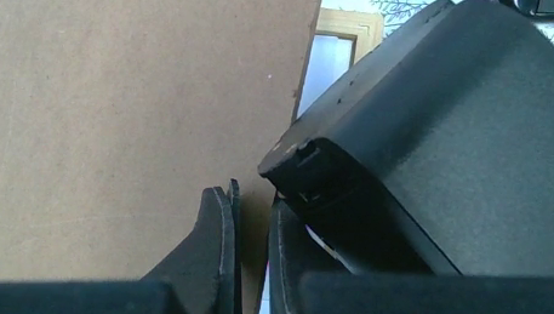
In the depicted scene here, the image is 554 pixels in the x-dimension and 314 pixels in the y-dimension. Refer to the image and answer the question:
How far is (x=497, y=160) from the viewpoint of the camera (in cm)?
8.1

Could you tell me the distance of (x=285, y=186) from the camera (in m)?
0.107

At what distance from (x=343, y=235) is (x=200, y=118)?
0.215 feet

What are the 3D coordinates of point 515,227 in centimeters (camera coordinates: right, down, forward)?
(3.7, 1.1, 8.1)

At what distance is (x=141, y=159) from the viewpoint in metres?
0.159

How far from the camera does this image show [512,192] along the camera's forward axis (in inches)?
3.18

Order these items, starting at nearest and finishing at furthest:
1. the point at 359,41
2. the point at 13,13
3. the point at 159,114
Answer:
the point at 159,114
the point at 13,13
the point at 359,41

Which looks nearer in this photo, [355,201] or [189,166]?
[355,201]

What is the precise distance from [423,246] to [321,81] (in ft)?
0.815

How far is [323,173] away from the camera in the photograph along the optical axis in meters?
0.097

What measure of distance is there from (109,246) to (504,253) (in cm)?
11.6

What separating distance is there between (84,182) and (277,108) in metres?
0.071

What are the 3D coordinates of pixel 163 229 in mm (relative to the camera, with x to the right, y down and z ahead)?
(-33, 21, 151)

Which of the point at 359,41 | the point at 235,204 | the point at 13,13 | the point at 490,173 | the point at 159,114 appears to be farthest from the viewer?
the point at 359,41

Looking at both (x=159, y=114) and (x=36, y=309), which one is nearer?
(x=36, y=309)

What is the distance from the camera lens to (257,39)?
0.487 ft

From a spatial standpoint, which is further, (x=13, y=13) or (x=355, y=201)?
(x=13, y=13)

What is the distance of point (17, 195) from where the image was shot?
181mm

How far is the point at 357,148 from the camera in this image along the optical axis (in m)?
0.083

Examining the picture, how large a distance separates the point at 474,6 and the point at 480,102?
0.054 ft

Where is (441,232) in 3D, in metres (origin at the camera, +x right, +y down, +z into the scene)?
(0.025, 0.011, 0.080)

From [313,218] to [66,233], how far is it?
0.319 ft

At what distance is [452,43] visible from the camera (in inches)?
3.28
